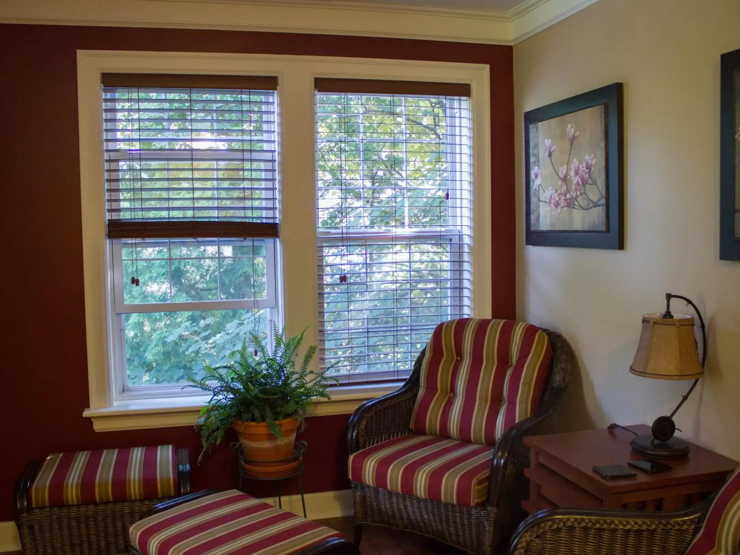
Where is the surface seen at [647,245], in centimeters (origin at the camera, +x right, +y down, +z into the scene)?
(106, -12, 259)

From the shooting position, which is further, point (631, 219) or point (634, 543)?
point (631, 219)

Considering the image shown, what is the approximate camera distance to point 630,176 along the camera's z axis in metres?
2.68

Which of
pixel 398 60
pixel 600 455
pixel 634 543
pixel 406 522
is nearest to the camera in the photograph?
pixel 634 543

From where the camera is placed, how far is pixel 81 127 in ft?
9.99

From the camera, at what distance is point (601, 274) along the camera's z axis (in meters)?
2.87

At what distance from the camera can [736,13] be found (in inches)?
85.1

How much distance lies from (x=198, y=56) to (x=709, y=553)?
2.77 meters

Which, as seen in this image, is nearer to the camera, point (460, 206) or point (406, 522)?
point (406, 522)

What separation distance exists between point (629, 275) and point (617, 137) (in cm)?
55

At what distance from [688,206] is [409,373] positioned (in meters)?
1.64

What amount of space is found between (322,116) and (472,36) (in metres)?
0.87

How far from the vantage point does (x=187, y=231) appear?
3173mm

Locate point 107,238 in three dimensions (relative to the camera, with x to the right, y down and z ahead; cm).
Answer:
(-121, -18, 311)

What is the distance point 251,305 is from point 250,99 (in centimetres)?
99

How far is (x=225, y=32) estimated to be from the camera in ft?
10.4

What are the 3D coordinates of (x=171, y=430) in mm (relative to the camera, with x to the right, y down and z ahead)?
(-938, 721, 3186)

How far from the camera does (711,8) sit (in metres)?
2.26

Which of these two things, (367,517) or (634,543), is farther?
(367,517)

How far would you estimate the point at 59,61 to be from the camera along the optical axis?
3.02m

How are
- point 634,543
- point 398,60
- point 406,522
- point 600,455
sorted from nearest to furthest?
point 634,543 < point 600,455 < point 406,522 < point 398,60

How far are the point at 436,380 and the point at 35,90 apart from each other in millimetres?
2254

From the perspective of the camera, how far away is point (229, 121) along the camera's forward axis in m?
3.20
